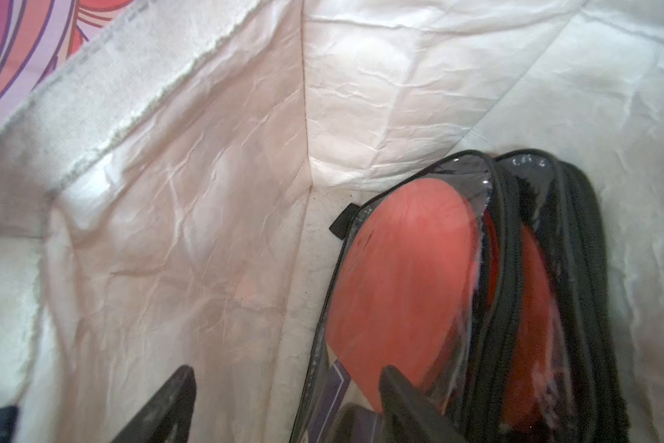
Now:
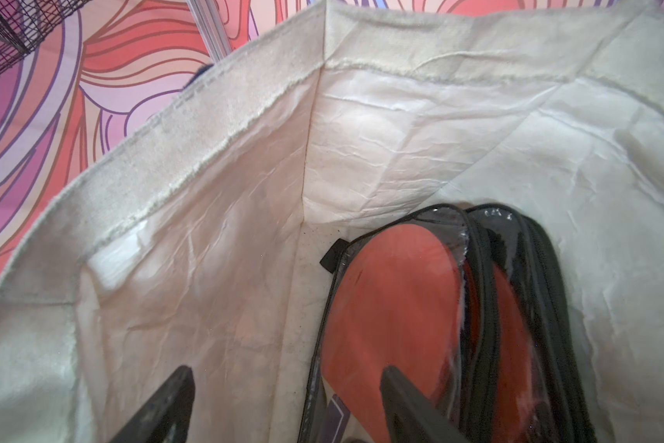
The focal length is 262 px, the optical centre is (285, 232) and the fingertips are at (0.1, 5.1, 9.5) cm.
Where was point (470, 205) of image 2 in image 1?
[497, 154]
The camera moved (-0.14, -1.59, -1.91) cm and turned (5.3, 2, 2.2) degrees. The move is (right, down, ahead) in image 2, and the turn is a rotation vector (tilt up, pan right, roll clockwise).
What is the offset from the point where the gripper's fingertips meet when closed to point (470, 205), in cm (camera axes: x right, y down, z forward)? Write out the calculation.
In image 1: (497, 154)
Lens distortion: small
With the camera's turn undone = (497, 154) rotated by (-5.3, -2, -2.2) degrees = (475, 174)
Shift in y = 174 − 205 = -31 px
Pixels from centre = 174 − 232 = -58 px
Depth = (focal length × move down − pixels from centre × move ahead) / shift = (262 × (-1.59) − (-58) × (-1.91)) / (-31) = (-416.58 − 110.78) / (-31) = -527.36 / (-31) = 17.0 cm
Right of the camera ≈ 12.1 cm
Down from the camera ≈ -1.6 cm
From the fingertips = (right, down, depth) − fingertips = (12.1, -1.6, 17.0) − (0.1, 5.1, 9.5) = (12.0, -6.7, 7.5) cm
If I closed now, would that point be between the fingertips? no
